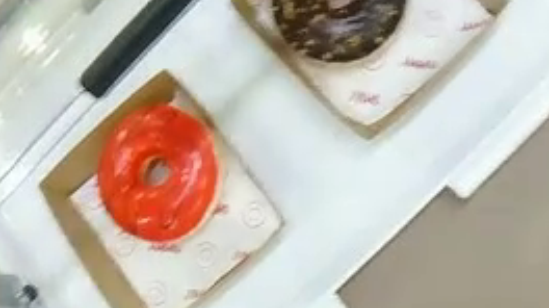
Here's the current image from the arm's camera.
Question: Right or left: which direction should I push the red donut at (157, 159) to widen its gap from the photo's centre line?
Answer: left

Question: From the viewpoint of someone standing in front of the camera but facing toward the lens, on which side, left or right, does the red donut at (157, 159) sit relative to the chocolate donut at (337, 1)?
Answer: right

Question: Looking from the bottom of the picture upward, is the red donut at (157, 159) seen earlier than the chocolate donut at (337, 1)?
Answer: yes

